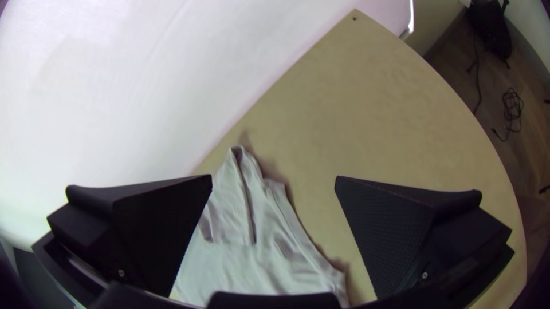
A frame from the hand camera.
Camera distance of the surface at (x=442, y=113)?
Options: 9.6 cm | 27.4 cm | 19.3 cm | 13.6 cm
19.3 cm
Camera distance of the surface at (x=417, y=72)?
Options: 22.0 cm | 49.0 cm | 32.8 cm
22.0 cm
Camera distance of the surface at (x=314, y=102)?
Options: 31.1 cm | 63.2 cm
31.1 cm
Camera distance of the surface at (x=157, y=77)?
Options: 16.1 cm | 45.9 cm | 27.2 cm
27.2 cm
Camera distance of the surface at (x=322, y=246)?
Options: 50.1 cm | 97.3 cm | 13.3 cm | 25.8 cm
25.8 cm
